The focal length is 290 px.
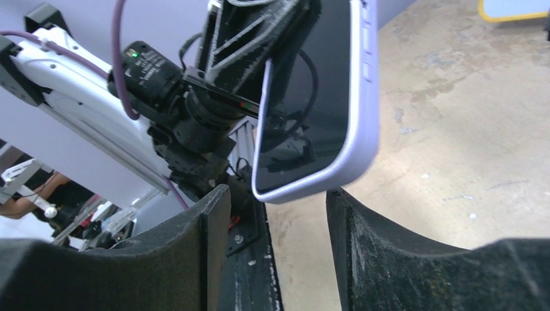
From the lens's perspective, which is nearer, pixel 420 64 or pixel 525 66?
pixel 525 66

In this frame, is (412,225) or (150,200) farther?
(150,200)

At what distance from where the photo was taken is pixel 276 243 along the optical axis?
0.419 m

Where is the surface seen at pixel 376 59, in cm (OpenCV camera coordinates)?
(3.6, -3.4, 10.1)

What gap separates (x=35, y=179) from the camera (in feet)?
4.220

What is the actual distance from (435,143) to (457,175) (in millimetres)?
58

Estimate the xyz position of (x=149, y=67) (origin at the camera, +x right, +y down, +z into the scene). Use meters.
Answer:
(-0.115, -0.081, 0.265)

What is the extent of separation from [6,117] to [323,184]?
3.319 ft

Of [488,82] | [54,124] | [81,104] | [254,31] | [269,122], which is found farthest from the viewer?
[54,124]

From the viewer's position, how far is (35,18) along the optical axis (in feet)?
1.126

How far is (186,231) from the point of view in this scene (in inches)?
3.33

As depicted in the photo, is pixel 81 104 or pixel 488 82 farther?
pixel 81 104

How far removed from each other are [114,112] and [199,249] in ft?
1.048

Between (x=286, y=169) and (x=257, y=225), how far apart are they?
0.361 m

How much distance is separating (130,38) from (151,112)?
1.417 ft

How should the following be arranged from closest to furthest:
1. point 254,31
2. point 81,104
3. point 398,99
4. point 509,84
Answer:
1. point 254,31
2. point 509,84
3. point 81,104
4. point 398,99

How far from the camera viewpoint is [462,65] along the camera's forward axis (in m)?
0.404

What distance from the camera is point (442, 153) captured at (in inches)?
13.17

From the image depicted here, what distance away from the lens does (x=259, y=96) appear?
0.204m

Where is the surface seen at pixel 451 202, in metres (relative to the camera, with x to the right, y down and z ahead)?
(0.183, 0.048, 0.291)

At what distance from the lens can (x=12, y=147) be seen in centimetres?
95.4

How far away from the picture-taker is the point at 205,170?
37.3 centimetres

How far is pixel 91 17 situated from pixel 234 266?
552 mm
